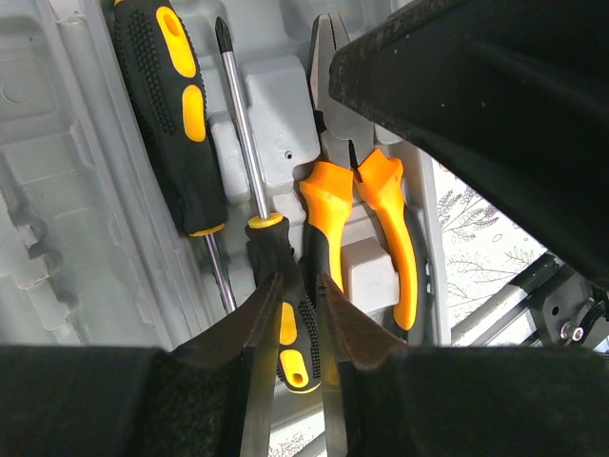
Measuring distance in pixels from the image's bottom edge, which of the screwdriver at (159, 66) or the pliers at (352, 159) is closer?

The pliers.

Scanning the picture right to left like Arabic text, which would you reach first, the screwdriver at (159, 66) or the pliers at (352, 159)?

The pliers.

